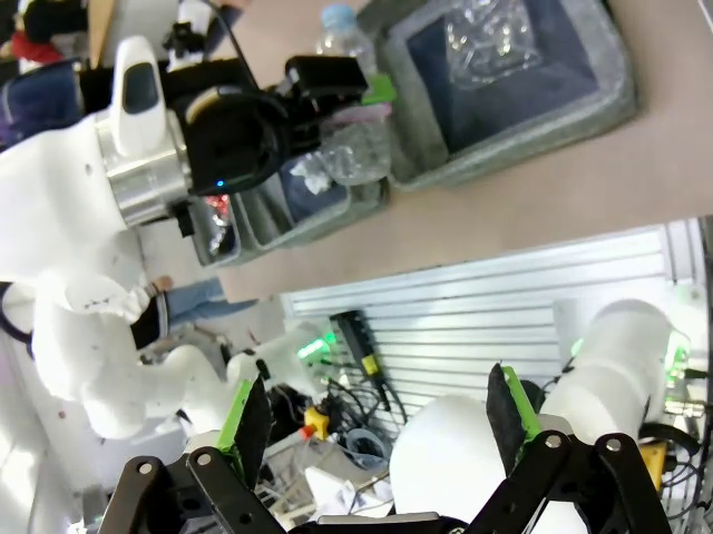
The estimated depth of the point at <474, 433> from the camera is 29.1 centimetres.
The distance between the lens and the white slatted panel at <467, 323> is 71.1 centimetres.
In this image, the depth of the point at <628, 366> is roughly 35.1 centimetres.
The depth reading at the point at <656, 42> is 25.4 centimetres.
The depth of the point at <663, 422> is 41.2 centimetres.
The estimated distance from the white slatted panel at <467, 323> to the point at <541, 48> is 48.9 centimetres.
